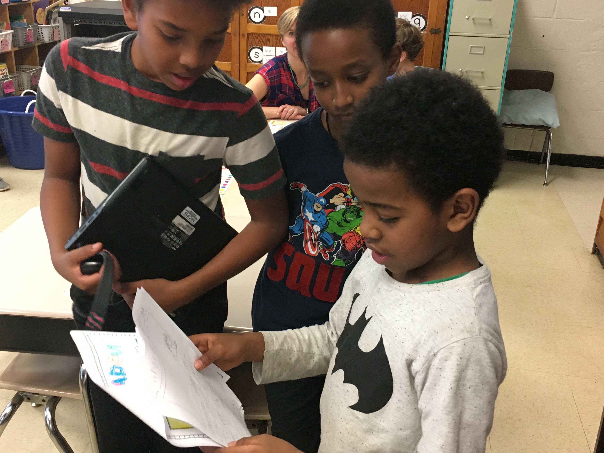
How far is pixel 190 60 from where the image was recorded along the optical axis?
0.84m

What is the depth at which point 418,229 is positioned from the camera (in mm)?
770

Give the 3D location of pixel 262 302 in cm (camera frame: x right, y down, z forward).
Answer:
(-8, 15, 116)

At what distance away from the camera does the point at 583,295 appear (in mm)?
2915

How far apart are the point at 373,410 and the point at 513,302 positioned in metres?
2.19

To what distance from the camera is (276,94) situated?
101 inches

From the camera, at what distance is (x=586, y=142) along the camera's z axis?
4722 millimetres

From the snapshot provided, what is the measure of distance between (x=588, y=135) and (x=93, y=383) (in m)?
4.55

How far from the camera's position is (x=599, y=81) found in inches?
178

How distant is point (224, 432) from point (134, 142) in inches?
18.5

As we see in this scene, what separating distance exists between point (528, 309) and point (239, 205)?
5.11 feet

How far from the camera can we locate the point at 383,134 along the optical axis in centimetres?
76

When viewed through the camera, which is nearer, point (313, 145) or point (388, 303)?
point (388, 303)

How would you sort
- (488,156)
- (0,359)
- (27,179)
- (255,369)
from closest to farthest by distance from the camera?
(488,156) → (255,369) → (0,359) → (27,179)

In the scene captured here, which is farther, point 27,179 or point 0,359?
point 27,179

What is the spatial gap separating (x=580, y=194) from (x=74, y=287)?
13.1 ft

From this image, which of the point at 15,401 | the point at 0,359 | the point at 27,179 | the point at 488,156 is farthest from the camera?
the point at 27,179

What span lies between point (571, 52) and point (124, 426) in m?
4.45

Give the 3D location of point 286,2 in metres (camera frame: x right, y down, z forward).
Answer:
(-0.11, -1.61, 4.16)

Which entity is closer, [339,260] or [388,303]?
[388,303]

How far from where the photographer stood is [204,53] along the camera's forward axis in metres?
0.86

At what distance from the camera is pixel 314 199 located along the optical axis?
1.06 metres

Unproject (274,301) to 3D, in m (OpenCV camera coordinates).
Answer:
(-0.05, 0.14, 1.13)
